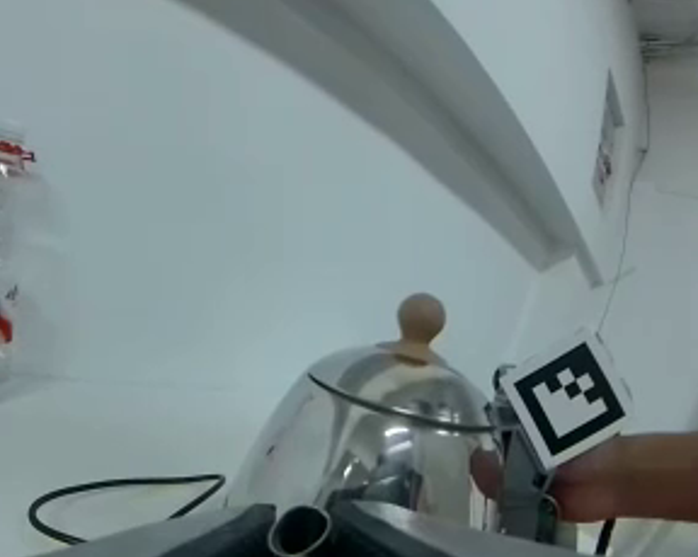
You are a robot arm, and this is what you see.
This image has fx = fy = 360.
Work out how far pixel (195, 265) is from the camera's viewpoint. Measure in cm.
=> 52 cm
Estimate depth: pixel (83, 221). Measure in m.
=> 0.40 m
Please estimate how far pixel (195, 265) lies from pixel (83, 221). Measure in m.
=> 0.17 m
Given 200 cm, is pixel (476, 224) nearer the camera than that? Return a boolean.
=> True
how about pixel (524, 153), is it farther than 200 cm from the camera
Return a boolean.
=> False
